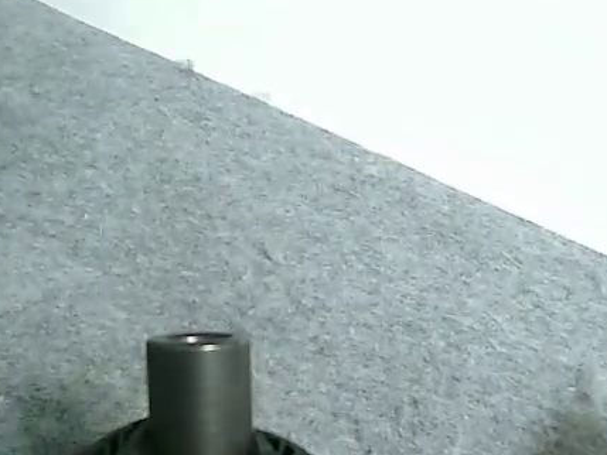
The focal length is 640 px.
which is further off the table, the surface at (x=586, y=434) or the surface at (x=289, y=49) surface at (x=289, y=49)
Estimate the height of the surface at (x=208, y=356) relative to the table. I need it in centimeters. 10.8
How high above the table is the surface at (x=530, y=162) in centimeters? 3.3
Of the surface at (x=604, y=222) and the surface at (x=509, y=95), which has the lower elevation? surface at (x=604, y=222)
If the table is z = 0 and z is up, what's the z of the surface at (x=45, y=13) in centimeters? 0.0
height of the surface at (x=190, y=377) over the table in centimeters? 10.4
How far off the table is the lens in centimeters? 19.3
